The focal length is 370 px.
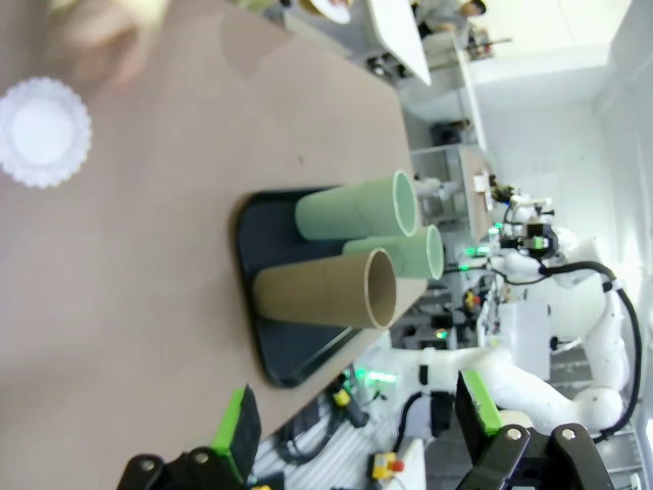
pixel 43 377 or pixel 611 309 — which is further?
pixel 611 309

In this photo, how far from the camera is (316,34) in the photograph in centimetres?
241.0

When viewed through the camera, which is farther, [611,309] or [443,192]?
[443,192]

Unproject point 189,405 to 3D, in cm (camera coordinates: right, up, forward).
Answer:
(-14.2, -16.1, 34.8)

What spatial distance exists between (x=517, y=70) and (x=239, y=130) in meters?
3.765

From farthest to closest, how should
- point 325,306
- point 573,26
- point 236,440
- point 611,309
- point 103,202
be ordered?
1. point 573,26
2. point 611,309
3. point 325,306
4. point 103,202
5. point 236,440

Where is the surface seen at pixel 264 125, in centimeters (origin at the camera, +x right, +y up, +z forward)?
(-8.5, 17.6, 49.6)

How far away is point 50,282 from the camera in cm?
24.1

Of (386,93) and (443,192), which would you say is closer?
(386,93)

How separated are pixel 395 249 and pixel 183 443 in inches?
16.30

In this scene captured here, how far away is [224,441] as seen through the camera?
100 millimetres

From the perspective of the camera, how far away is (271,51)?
524mm

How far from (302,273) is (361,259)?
0.240 feet

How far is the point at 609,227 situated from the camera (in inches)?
149.77

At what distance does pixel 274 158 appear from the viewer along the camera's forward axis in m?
0.512

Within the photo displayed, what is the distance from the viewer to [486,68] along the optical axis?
10.771 ft

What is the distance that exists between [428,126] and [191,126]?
4.742 m

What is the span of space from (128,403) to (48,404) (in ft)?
0.263

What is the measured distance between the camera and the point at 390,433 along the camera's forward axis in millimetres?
1122

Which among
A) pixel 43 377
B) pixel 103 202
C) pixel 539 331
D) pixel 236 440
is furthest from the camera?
pixel 539 331

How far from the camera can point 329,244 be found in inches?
24.24

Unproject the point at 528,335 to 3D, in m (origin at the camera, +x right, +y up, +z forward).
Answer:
(1.314, -0.545, 2.137)

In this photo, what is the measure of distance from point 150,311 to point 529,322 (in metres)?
2.438
